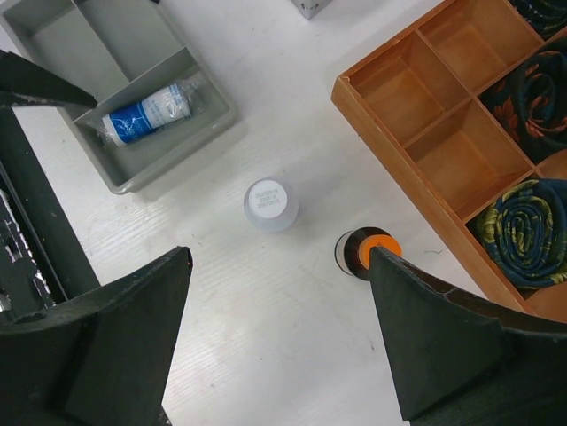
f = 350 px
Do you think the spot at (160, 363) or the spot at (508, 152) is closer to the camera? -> the spot at (160, 363)
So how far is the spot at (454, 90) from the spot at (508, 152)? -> 7.5 centimeters
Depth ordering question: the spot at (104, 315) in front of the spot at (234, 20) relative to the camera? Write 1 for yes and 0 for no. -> 1
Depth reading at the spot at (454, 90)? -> 32.4 centimeters
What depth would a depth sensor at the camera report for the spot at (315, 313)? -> 33.9 centimeters
